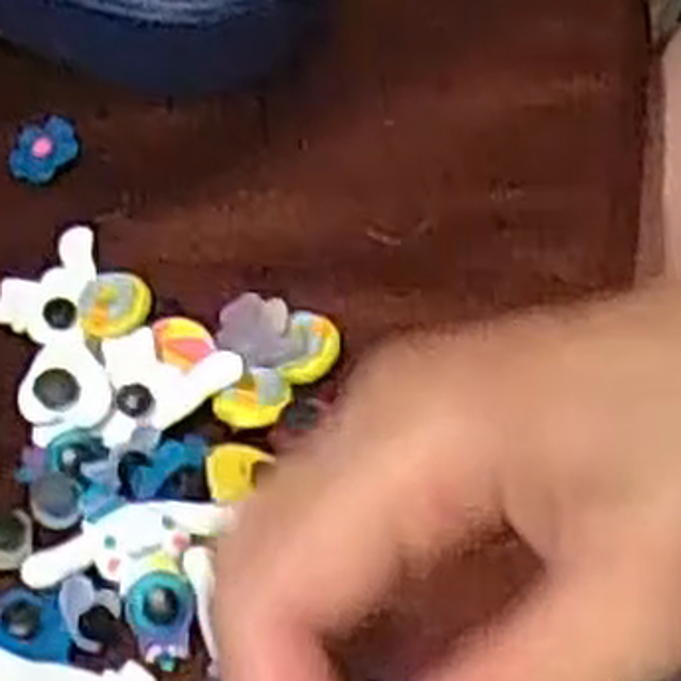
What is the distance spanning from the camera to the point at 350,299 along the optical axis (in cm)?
48.7

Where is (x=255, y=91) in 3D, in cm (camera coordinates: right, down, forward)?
(-3.0, -8.7, 52.5)

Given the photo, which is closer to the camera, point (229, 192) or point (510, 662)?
point (510, 662)

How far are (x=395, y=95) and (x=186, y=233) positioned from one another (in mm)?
93

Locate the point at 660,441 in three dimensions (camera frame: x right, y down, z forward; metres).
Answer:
(0.050, 0.016, 0.242)

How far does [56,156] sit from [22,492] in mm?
135

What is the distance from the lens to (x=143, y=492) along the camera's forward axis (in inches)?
16.85

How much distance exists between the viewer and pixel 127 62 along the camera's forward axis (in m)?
0.530

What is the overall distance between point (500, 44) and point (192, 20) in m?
0.118

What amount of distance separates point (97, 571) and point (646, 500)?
21.1 centimetres

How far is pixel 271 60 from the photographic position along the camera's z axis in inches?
20.83

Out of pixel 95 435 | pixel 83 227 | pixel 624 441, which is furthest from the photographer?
pixel 83 227

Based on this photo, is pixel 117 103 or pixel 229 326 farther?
pixel 117 103

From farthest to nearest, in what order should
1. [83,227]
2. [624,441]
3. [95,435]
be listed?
[83,227]
[95,435]
[624,441]

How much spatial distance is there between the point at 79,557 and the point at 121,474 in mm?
28

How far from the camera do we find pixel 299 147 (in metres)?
0.514

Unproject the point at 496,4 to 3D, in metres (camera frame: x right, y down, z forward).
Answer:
(0.058, -0.127, 0.572)

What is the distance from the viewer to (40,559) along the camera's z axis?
0.416m

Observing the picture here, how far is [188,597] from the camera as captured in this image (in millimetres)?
410

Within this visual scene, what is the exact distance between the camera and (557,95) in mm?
542

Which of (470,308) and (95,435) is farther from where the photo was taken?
(470,308)

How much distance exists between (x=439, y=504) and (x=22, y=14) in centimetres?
34.6

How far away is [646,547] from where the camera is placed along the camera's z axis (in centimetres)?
24.4
